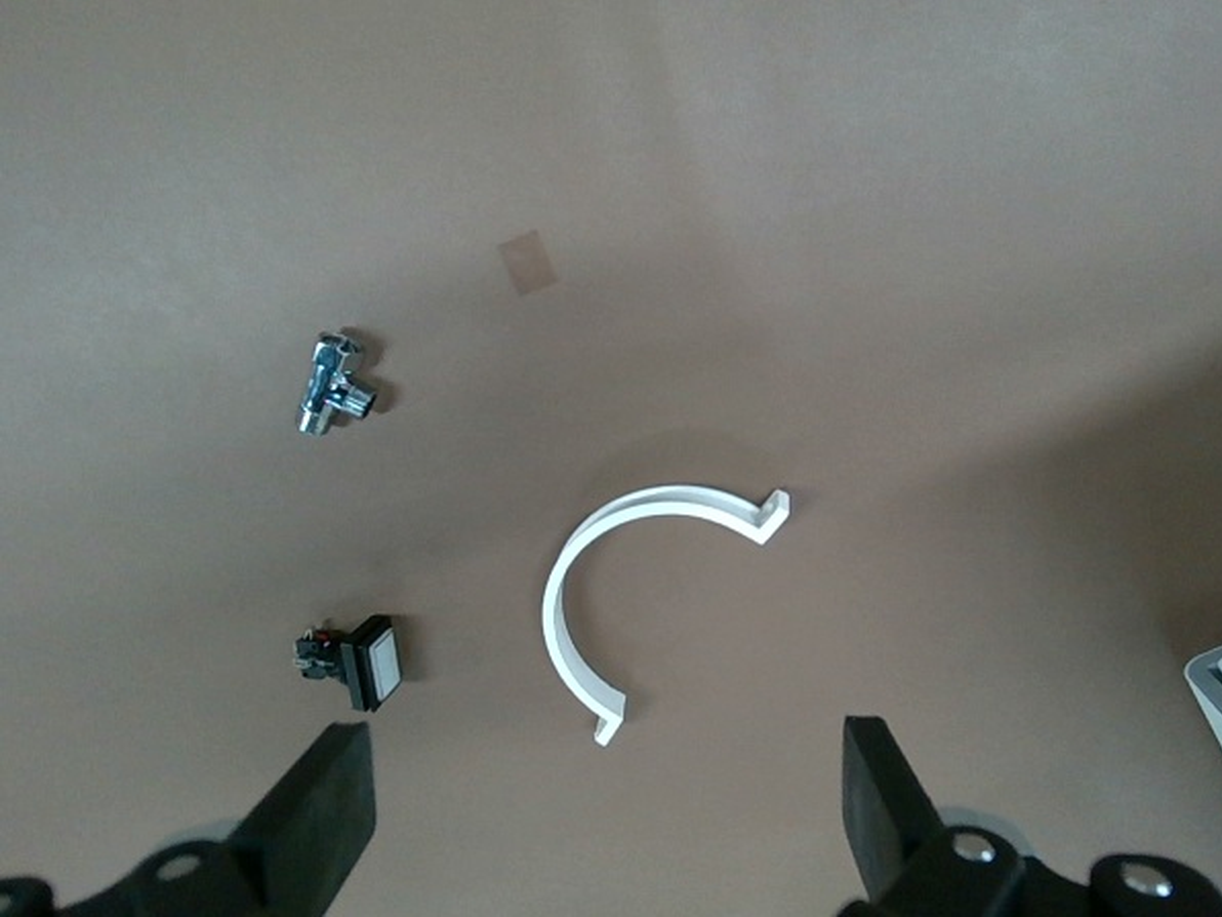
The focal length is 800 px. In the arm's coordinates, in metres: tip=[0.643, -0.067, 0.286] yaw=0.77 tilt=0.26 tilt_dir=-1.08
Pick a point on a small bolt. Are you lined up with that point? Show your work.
Small bolt: at (1141, 876)
Going straight down, the gripper lands at: (681, 370)
Gap right in the picture ≈ 0.072 m
Gap up in the picture ≈ 0.030 m (as if seen from straight overhead; perspective puts the point's pixel below the landing spot)
Picture right, in the arm's axes = (cos(yaw), sin(yaw)) = (cos(0.77), sin(0.77)) = (0.718, 0.696)
Picture up, in the arm's axes = (-sin(yaw), cos(yaw)) = (-0.696, 0.718)
Move = gap right * picture right + gap up * picture up = 0.072 * (0.718, 0.696) + 0.030 * (-0.696, 0.718) = (0.031, 0.072) m
Goal = tip + move = (0.643, -0.067) + (0.031, 0.072) = (0.674, 0.005) m
Length of the move = sqrt(0.031^2 + 0.072^2) = 0.078 m
Lined up (within 0.02 m)? 0.078 >= 0.02, so no
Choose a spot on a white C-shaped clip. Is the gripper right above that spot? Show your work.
White C-shaped clip: at (722, 507)
Going straight down, the gripper lands at: (681, 370)
Gap right in the picture ≈ 0.024 m
Gap up in the picture ≈ -0.076 m
Picture right, in the arm's axes = (cos(yaw), sin(yaw)) = (cos(0.77), sin(0.77)) = (0.718, 0.696)
Picture up, in the arm's axes = (-sin(yaw), cos(yaw)) = (-0.696, 0.718)
Move = gap right * picture right + gap up * picture up = 0.024 * (0.718, 0.696) + (-0.076) * (-0.696, 0.718) = (0.070, -0.038) m
Goal = tip + move = (0.643, -0.067) + (0.070, -0.038) = (0.713, -0.105) m
Length of the move = sqrt(0.070^2 + (-0.038)^2) = 0.080 m
Lined up (within 0.02 m)? 0.080 >= 0.02, so no
